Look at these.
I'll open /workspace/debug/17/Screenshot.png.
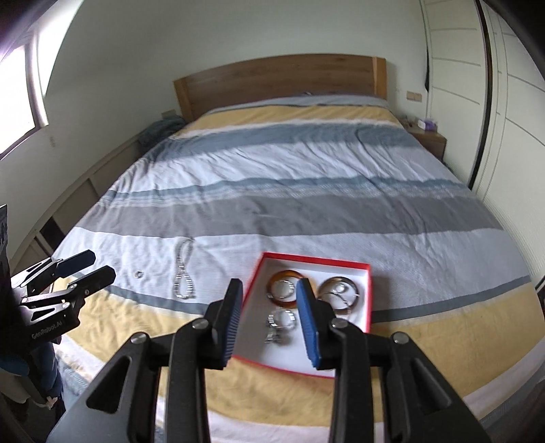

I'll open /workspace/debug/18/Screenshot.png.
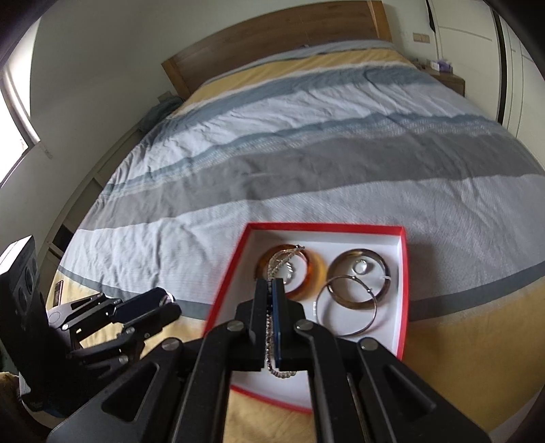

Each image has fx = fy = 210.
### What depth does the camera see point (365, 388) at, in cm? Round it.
I'd say 5 cm.

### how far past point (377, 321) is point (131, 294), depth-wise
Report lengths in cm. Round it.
I'd say 14 cm.

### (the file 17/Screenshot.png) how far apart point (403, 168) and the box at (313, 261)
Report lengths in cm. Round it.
It's about 57 cm.

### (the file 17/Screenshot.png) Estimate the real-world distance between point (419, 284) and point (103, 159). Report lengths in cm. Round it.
That's roughly 203 cm.

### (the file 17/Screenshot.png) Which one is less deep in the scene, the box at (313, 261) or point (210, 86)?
The closer one is the box at (313, 261).

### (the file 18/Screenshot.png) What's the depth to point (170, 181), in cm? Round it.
I'd estimate 55 cm.

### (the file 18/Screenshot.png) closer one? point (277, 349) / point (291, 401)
It's point (277, 349).

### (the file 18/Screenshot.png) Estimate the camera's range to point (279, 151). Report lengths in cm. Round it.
43 cm, roughly.

